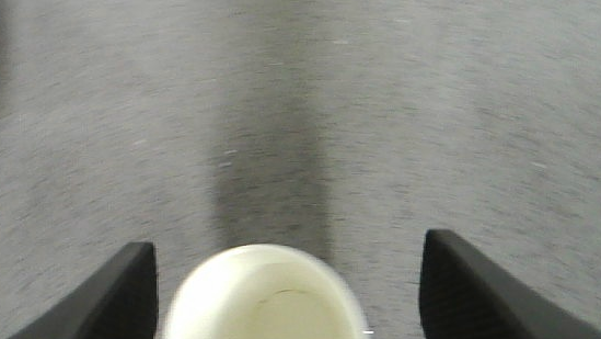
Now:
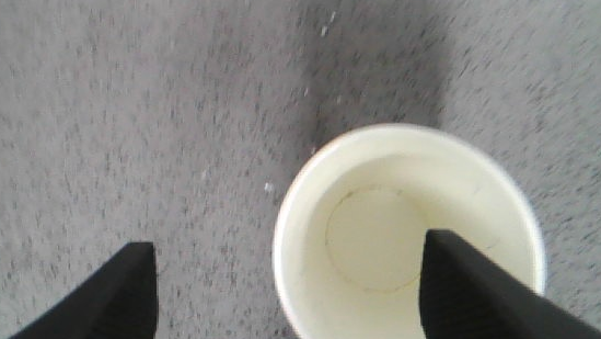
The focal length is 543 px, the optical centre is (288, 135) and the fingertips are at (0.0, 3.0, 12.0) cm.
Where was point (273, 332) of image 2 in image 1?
out of view
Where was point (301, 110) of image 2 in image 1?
[215, 234]
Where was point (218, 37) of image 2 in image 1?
[140, 184]
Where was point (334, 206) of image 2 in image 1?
[252, 313]
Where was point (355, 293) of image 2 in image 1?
out of view
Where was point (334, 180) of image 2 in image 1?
[226, 292]
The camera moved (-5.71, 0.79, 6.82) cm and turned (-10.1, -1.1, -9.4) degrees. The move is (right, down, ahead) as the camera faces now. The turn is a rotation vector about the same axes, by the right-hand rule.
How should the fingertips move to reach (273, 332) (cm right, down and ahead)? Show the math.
Same point in image 1: out of view, so can't triangulate
Depth ~ 30.4 cm
Right of the camera = (x - centre x) * depth / focal length = (273 - 288) * 30.4 / 543 = -0.8 cm
Down from the camera = (y - centre y) * depth / focal length = (332 - 135) * 30.4 / 543 = 11.0 cm
Offset = (right, down, depth) - fingertips = (-0.8, 11.0, 30.4) - (0.0, 3.0, 12.0) = (-0.8, 8.0, 18.4) cm
Between the fingers? no
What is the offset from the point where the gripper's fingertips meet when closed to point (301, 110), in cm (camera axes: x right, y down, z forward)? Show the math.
Same point in image 1: (215, 234)
Lens distortion: small
Corrected for the turn = (215, 234) rotated by (10.1, 1.1, 9.4) degrees = (219, 125)
Disparity in x = 219 - 301 = -82 px
Pixels from centre = 219 - 288 = -69 px
Depth = (focal length * move right - pixels from centre * move ahead) / disparity = (543 * (-5.71) - (-69) * 6.82) / (-82) = (-3100.53 - (-470.58)) / (-82) = -2629.95 / (-82) = 32.1 cm
Right of the camera = (x - centre x) * depth / focal length = (301 - 288) * 32.1 / 543 = 0.8 cm
Down from the camera = (y - centre y) * depth / focal length = (110 - 135) * 32.1 / 543 = -1.5 cm
Offset = (right, down, depth) - fingertips = (0.8, -1.5, 32.1) - (0.0, 3.0, 12.0) = (0.8, -4.5, 20.1) cm
Between the fingers? no
